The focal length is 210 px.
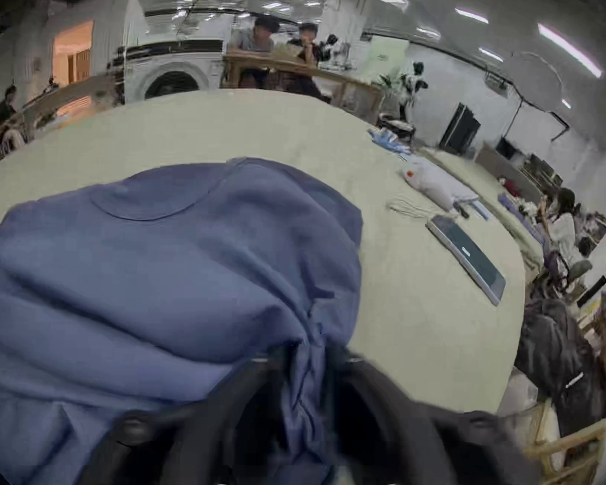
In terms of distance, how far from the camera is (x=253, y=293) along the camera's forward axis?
10.4 cm

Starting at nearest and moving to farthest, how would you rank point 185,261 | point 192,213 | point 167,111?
point 185,261, point 192,213, point 167,111

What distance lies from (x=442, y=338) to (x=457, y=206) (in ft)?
1.07

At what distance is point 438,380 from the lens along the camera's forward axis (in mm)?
126

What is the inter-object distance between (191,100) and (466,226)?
0.83m

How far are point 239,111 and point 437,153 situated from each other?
151.6cm

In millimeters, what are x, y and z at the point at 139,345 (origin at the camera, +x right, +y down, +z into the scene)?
(-80, 50, 75)

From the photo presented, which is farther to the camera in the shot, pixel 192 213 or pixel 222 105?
pixel 222 105

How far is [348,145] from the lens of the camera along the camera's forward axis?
0.45 meters

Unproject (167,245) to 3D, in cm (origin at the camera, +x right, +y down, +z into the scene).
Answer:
(-8.1, 0.1, 11.1)

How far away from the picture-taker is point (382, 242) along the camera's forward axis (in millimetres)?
225

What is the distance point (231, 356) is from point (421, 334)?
0.506 ft

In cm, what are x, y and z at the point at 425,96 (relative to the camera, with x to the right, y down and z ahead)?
(243.3, -296.0, 313.4)

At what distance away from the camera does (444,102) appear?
3185mm

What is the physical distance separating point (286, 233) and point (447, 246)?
0.809 ft

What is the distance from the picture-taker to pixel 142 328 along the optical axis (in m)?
0.08

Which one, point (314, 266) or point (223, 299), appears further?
point (314, 266)

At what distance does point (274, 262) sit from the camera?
0.398ft

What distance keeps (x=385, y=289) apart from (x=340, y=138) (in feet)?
1.35

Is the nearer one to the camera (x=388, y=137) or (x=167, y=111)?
(x=167, y=111)

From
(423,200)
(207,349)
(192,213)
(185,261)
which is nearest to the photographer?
(207,349)

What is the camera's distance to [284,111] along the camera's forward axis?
0.56m

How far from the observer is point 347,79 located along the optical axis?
142.7 centimetres
